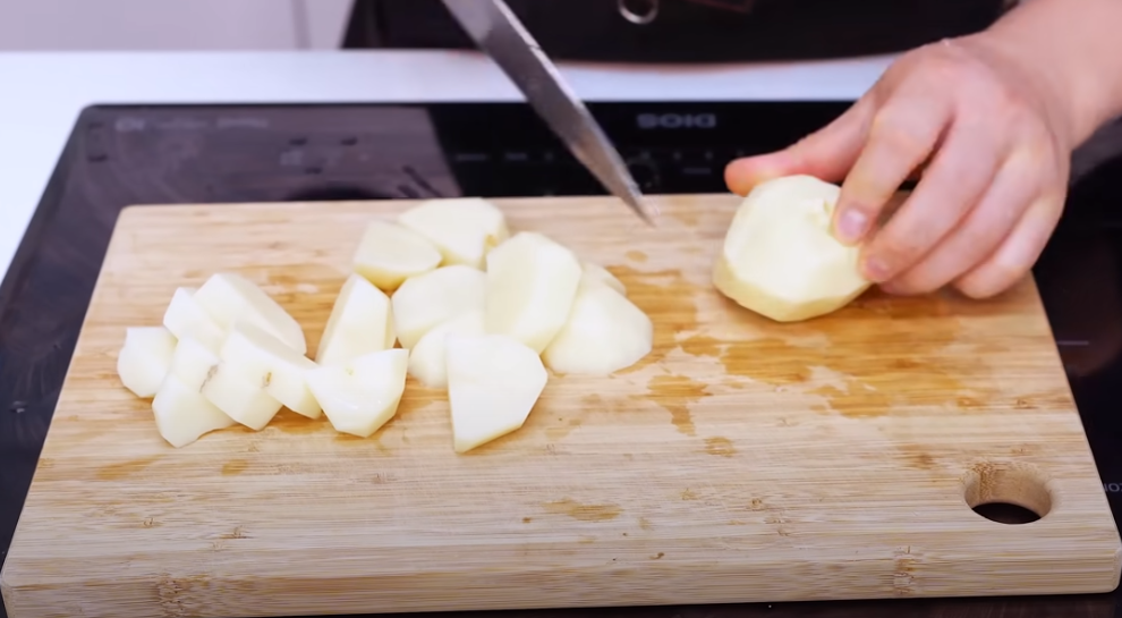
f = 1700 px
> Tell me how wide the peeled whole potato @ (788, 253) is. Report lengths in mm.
~64 millimeters
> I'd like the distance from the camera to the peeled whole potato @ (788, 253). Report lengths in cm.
~73.2 centimeters
